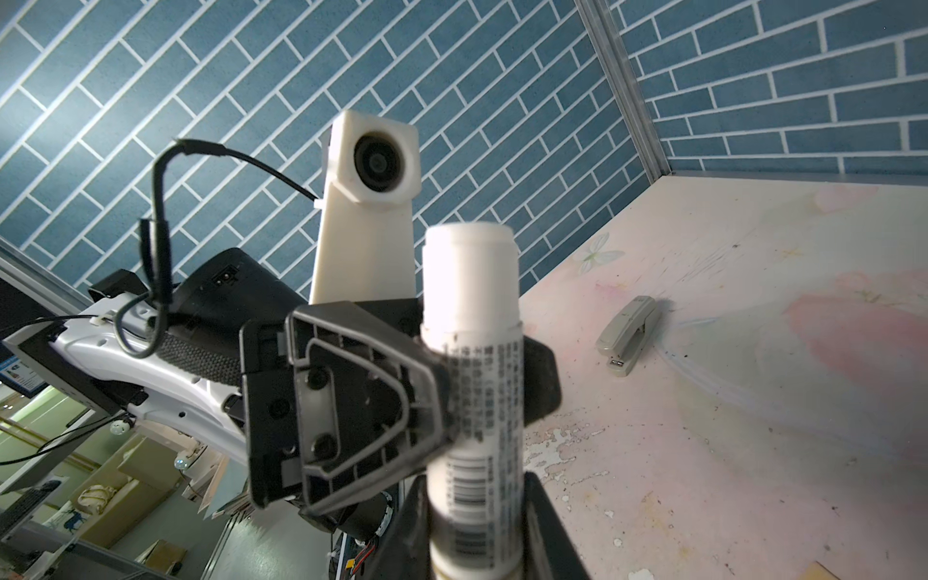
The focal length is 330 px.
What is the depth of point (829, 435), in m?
0.257
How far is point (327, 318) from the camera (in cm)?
10.3
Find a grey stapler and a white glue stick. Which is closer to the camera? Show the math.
Grey stapler: pixel (623, 339), depth: about 40.1 cm
White glue stick: pixel (471, 325), depth: about 6.5 cm
Compare the depths: 6.5 < 40.1
Answer: white glue stick
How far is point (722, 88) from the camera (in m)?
0.503
